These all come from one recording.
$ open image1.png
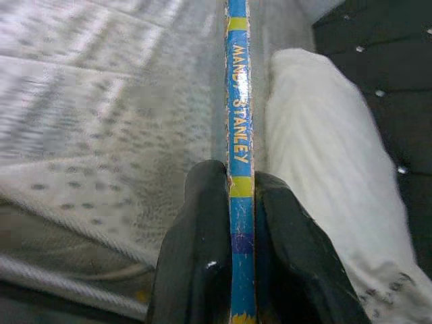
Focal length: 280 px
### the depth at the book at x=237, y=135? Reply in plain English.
From the lens, the book at x=237, y=135 is about 8.9 cm away.

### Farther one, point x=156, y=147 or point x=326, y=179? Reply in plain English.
Of point x=156, y=147 and point x=326, y=179, the one farther from the camera is point x=326, y=179.

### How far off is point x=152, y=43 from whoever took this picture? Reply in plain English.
The scene depth at point x=152, y=43 is 40.7 cm.

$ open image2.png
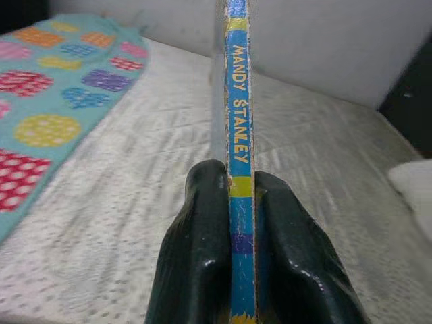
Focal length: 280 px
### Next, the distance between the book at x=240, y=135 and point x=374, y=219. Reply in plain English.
Measured point to point, the book at x=240, y=135 and point x=374, y=219 are 79.2 cm apart.

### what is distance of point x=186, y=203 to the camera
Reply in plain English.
The scene depth at point x=186, y=203 is 7.6 cm.

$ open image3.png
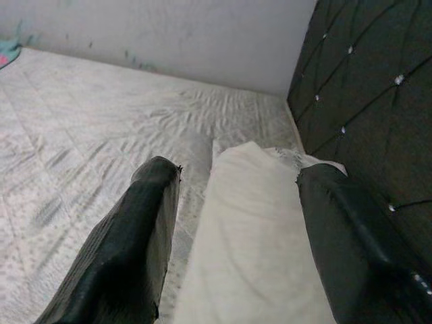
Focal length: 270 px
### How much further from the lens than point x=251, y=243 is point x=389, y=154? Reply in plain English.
Relative to point x=251, y=243, point x=389, y=154 is further back by 11.1 cm.

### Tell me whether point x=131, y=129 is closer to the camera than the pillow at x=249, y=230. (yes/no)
No

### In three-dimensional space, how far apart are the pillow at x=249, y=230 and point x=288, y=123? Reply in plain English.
Measured point to point, the pillow at x=249, y=230 and point x=288, y=123 are 80.1 cm apart.

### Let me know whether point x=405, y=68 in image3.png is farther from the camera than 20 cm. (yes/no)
Yes

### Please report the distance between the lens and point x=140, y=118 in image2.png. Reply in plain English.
The distance from the camera to point x=140, y=118 in image2.png is 79.6 cm.

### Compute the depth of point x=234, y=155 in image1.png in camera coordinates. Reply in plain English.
The distance from the camera to point x=234, y=155 in image1.png comes out to 8.6 cm.

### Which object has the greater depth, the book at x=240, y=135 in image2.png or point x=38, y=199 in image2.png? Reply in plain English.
Of the book at x=240, y=135 in image2.png and point x=38, y=199 in image2.png, the camera is farther from point x=38, y=199 in image2.png.

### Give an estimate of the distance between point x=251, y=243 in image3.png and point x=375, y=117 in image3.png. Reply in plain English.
Measured in 3D, the distance from point x=251, y=243 in image3.png to point x=375, y=117 in image3.png is 40.6 cm.

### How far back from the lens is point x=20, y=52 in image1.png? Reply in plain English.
Relative to the camera, point x=20, y=52 in image1.png sits at a depth of 25.8 cm.

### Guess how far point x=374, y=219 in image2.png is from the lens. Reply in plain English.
Measured from the camera, point x=374, y=219 in image2.png is 74.1 cm away.

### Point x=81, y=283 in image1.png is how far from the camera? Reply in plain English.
The camera sees point x=81, y=283 in image1.png at a depth of 28.1 cm.

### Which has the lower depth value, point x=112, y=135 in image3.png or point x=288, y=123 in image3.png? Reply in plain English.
Of the two, point x=112, y=135 in image3.png and point x=288, y=123 in image3.png, the one nearest the camera is point x=112, y=135 in image3.png.

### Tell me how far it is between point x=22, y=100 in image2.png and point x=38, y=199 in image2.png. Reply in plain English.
The direct distance between point x=22, y=100 in image2.png and point x=38, y=199 in image2.png works out to 36.0 cm.

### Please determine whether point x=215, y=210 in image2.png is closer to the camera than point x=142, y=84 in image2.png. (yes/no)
Yes

